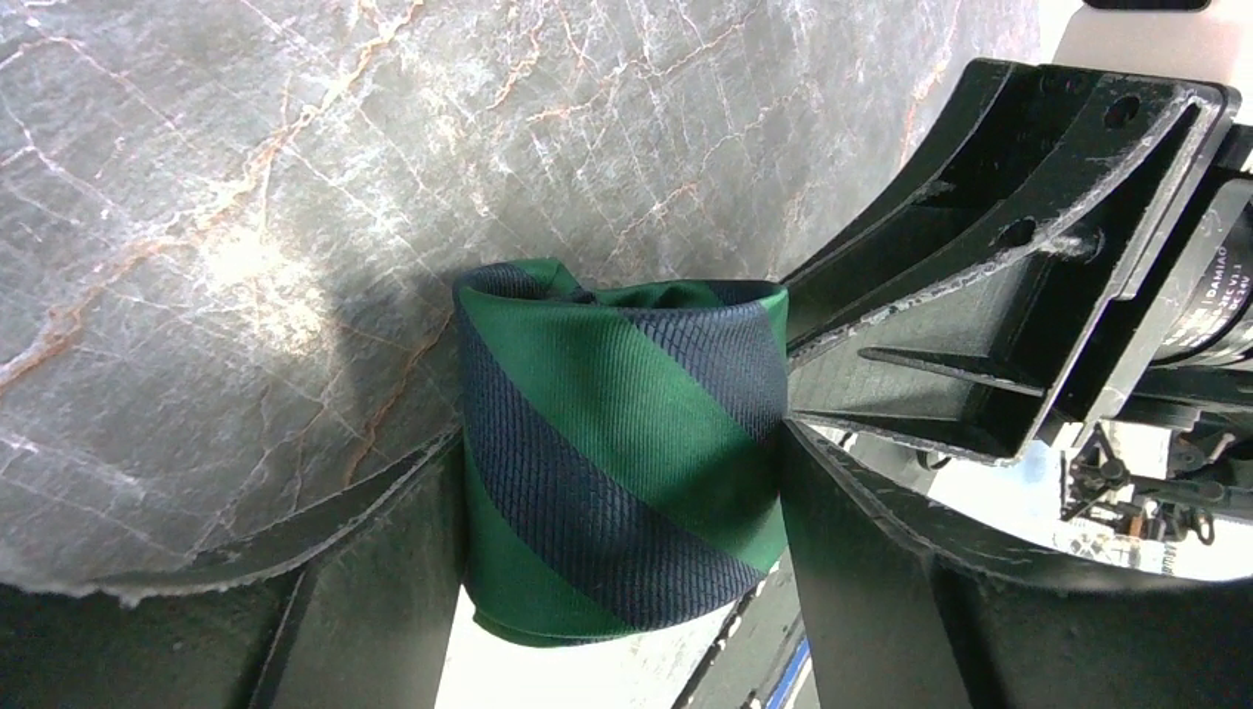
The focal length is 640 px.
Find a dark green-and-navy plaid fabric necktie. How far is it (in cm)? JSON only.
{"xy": [624, 395], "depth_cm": 11.1}
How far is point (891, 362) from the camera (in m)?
0.17
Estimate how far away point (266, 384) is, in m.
0.12
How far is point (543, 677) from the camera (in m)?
0.18
